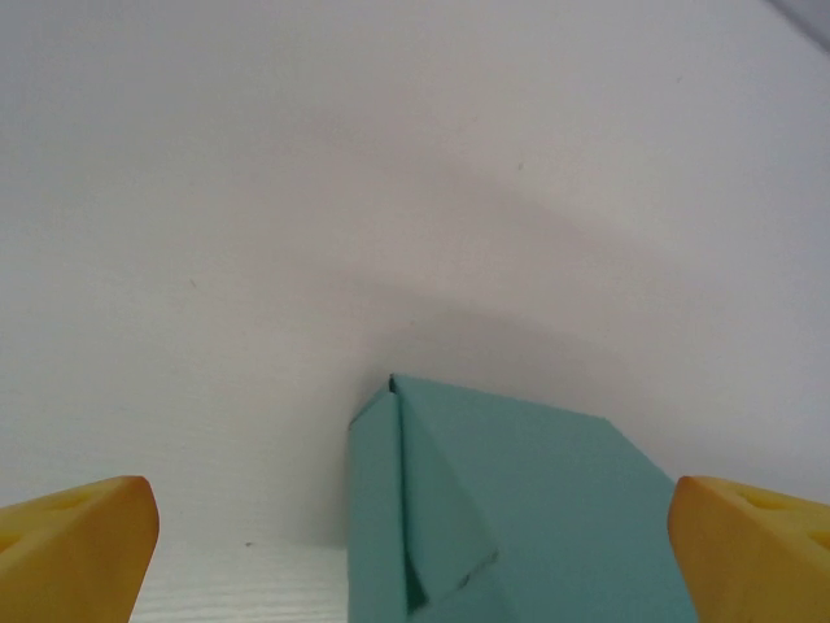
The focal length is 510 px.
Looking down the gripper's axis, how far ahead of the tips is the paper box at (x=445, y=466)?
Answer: Roughly 6.5 centimetres.
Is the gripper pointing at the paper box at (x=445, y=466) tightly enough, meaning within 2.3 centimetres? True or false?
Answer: False.
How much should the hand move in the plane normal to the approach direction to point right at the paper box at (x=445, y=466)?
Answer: Right: 0.9 centimetres, then down: 5.3 centimetres.
